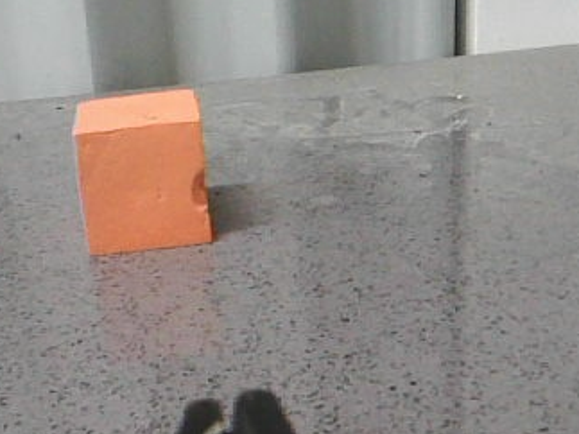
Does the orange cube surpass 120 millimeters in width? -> No
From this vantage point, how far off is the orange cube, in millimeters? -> Around 395 millimeters
